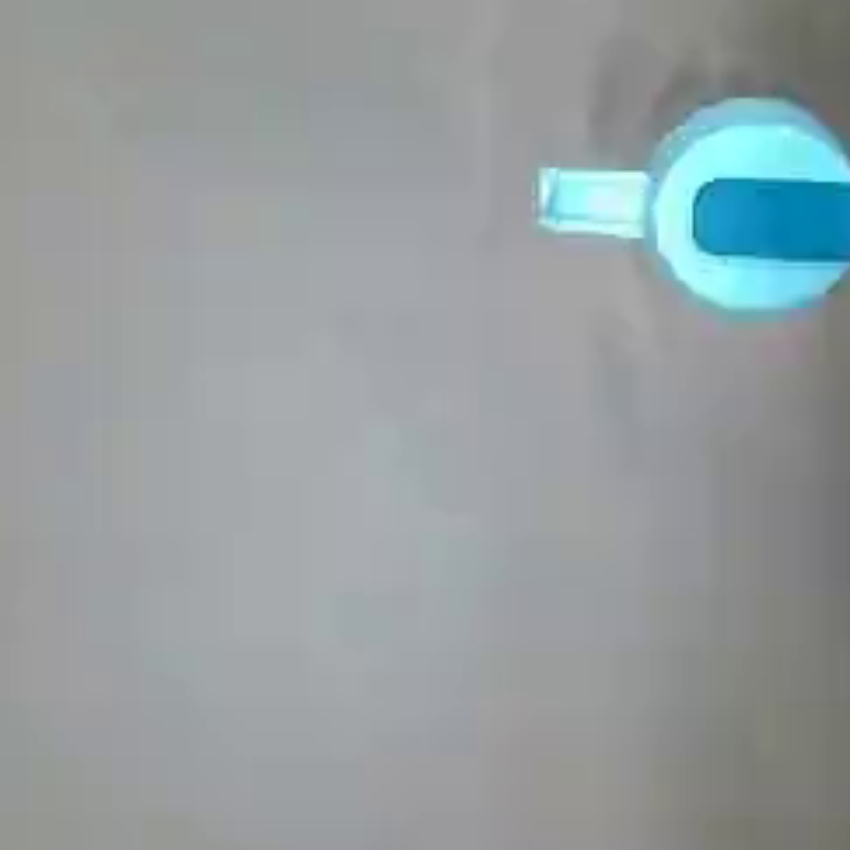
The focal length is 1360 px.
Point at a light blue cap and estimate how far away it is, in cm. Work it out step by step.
Location: (753, 204)
Endpoints: (678, 130), (747, 309)
Apparent span = √((747 - 678)² + (309 - 130)²) = 192 px
True span ≈ 5.7 cm
Depth = focal length × true span / apparent span = 1360 × 5.7 / 192 = 40.4 cm
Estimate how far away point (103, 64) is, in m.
0.578
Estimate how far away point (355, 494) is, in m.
0.619
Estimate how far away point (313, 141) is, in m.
0.580
